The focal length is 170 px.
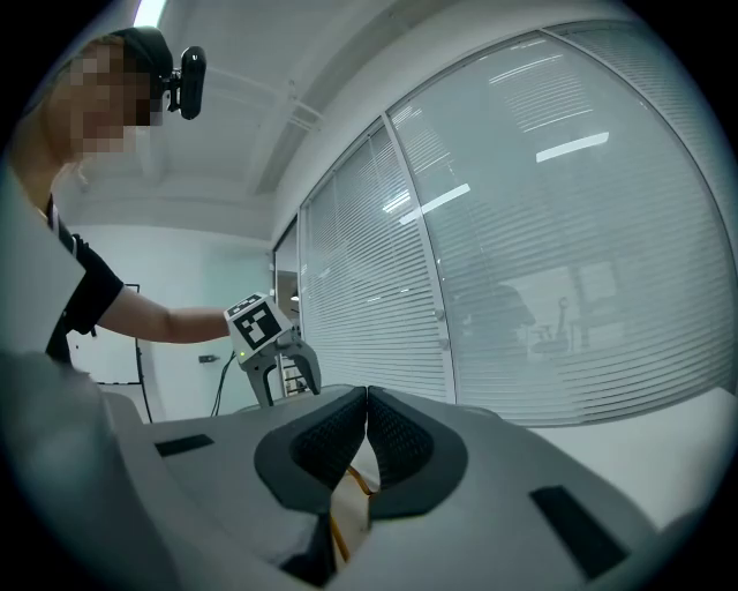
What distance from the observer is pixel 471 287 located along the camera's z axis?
1.630 ft

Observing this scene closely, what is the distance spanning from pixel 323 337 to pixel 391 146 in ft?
3.935

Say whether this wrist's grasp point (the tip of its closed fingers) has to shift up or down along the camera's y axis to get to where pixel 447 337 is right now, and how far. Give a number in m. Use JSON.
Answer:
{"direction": "down", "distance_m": 0.081}

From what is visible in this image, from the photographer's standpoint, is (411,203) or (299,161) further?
(299,161)

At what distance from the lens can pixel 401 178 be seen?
0.698 metres

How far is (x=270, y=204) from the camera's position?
7.433 feet

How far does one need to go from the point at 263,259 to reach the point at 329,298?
5.074 feet

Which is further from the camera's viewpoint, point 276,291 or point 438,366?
point 276,291

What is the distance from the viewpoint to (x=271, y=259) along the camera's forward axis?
207.8 cm

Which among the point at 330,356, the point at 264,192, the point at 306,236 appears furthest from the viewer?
the point at 264,192

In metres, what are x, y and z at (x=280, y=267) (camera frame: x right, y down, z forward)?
(-1.142, -0.389, 2.081)

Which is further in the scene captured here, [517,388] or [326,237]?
[326,237]

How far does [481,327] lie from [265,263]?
234.6cm

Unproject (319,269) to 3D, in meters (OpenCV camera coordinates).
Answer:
(-0.343, -0.193, 1.169)

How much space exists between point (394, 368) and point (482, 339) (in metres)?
0.373

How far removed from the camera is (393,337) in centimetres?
71.1

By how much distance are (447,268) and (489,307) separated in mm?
184

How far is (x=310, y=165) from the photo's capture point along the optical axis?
54.09 inches

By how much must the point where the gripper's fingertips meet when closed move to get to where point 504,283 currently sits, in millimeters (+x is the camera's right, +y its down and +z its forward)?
(392, -93, 318)

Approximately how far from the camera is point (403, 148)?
0.686m

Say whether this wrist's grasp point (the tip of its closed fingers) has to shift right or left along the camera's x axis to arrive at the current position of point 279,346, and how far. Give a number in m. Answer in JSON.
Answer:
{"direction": "left", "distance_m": 0.139}

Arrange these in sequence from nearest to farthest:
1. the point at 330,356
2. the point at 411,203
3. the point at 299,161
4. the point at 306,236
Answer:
the point at 411,203 < the point at 330,356 < the point at 306,236 < the point at 299,161

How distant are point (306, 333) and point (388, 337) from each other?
2.644 feet

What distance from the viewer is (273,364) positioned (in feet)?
0.835

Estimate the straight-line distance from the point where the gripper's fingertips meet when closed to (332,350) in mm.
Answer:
987

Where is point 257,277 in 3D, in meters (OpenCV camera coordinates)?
(-1.386, -0.246, 1.937)

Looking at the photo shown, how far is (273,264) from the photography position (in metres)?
2.072
